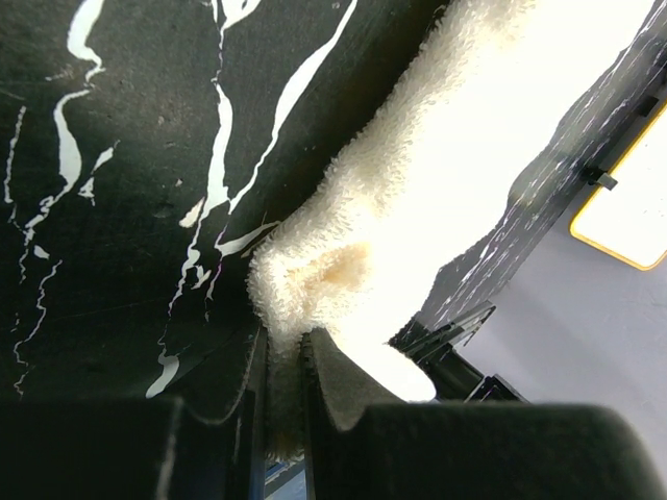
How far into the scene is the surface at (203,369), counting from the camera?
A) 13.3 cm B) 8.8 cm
B) 8.8 cm
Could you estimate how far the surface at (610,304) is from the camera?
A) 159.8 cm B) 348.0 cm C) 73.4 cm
C) 73.4 cm
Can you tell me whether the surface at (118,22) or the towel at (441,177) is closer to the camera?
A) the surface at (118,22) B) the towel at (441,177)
A) the surface at (118,22)
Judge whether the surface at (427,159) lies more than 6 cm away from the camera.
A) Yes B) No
A) Yes
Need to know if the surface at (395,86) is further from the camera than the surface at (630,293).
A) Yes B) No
B) No
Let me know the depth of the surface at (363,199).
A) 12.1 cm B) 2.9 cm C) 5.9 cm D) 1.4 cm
A) 12.1 cm
